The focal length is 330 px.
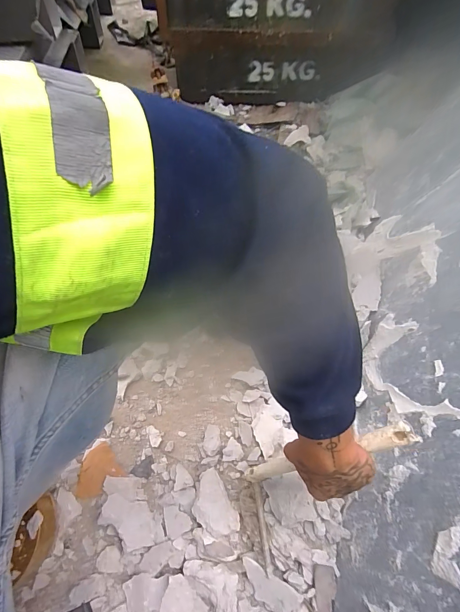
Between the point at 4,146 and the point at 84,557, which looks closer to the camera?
the point at 4,146

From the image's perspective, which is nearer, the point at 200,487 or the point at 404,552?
the point at 404,552

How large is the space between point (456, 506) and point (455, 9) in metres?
1.00

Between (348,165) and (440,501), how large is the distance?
75.9 centimetres

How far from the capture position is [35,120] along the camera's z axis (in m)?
0.10

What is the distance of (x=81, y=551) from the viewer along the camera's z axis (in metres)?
0.42

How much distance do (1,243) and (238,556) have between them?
50.4cm

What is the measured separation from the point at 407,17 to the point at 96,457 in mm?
1121

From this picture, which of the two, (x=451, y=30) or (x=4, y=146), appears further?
(x=451, y=30)

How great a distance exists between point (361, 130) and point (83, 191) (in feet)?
3.18

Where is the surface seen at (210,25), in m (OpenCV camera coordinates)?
(-0.065, -0.642, 0.882)

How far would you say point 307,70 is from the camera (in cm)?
96.3

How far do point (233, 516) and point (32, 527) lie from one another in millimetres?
281

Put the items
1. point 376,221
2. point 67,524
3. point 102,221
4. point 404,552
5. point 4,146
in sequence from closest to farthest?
point 4,146, point 102,221, point 404,552, point 67,524, point 376,221

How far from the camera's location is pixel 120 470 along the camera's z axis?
1.571 ft

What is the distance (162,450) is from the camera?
1.657 ft

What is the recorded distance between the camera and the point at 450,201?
595mm

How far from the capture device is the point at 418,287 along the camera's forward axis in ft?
1.85

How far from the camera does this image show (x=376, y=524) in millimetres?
424

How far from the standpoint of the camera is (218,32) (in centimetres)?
89.2

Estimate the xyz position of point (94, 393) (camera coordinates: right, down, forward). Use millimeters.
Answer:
(-113, 75, 249)

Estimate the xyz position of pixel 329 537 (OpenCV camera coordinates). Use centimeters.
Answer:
(14.0, 34.3, 46.0)

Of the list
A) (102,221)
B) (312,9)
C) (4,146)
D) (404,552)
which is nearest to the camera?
(4,146)
